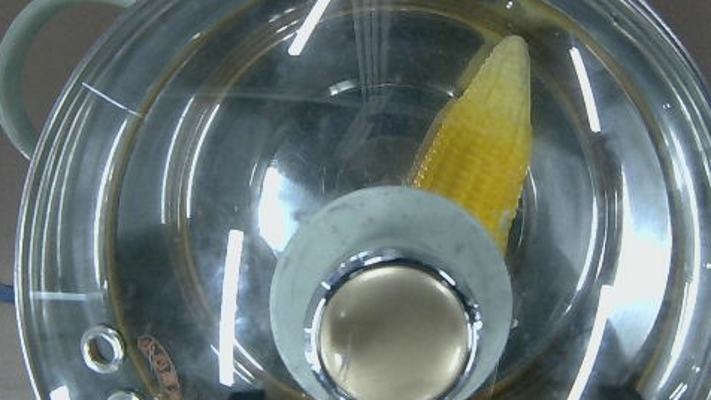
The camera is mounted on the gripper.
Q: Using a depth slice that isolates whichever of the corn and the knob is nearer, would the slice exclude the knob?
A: no
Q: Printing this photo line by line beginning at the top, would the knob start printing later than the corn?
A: yes
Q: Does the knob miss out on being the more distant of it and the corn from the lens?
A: yes
